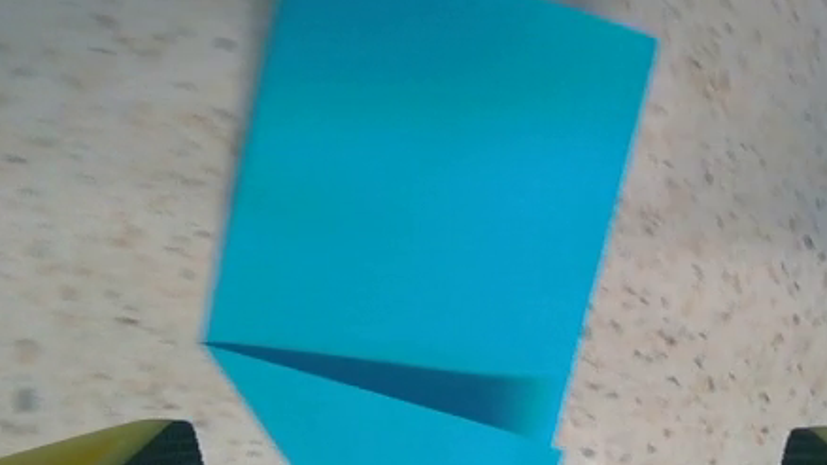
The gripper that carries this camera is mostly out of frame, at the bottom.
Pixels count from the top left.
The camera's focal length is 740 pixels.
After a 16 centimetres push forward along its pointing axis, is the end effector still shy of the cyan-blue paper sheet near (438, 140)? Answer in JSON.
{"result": false}

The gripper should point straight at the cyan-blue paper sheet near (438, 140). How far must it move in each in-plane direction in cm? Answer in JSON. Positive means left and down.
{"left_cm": 1.3, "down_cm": -0.1}

